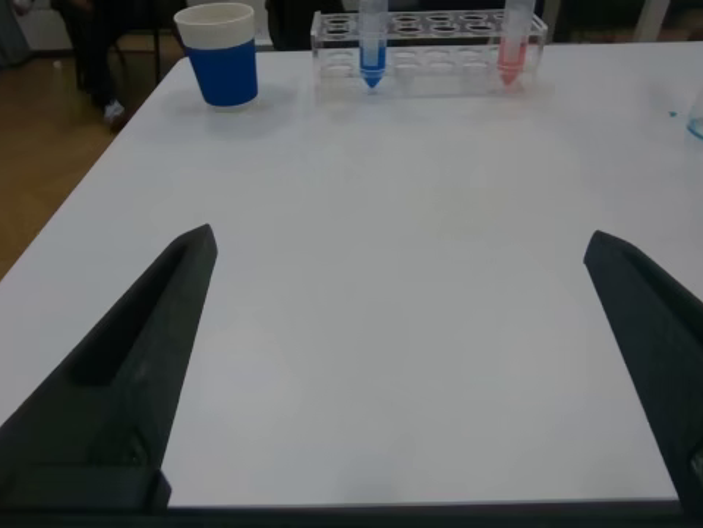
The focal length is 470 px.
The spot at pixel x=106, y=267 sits 333 mm from the camera.
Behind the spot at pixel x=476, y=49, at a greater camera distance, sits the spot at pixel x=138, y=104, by 1667 mm.
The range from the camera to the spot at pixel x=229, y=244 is 345 mm.
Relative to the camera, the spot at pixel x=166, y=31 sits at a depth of 2866 mm.
